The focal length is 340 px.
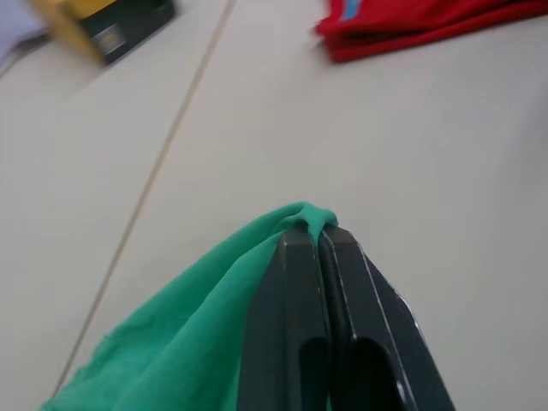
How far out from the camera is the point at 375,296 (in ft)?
0.207

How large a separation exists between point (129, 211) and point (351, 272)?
0.642 ft

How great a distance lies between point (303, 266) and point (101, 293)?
0.170 meters

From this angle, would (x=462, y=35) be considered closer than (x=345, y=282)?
No

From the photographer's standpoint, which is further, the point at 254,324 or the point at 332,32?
the point at 332,32

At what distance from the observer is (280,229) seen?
10.5cm

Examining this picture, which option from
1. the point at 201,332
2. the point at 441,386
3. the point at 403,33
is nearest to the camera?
the point at 441,386

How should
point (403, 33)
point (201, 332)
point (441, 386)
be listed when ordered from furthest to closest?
point (403, 33) → point (201, 332) → point (441, 386)

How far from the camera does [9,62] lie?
1.231 ft

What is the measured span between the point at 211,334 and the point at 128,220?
16.1cm

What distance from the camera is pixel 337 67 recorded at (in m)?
0.272

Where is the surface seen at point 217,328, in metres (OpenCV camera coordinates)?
(-0.014, 0.032, 0.086)

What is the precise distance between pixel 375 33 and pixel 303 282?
26.1 centimetres

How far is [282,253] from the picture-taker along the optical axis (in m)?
0.073

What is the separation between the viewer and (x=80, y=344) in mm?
175

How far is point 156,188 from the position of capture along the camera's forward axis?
23.4cm

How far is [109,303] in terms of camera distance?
0.189m

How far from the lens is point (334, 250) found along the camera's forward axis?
7.3 centimetres

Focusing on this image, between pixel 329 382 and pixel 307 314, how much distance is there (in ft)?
0.045

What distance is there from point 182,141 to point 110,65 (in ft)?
0.528

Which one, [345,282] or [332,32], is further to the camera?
[332,32]

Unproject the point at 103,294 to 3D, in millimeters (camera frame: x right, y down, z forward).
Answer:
(-100, 53, 194)

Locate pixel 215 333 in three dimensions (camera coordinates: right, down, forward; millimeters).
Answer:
(-15, 33, 85)
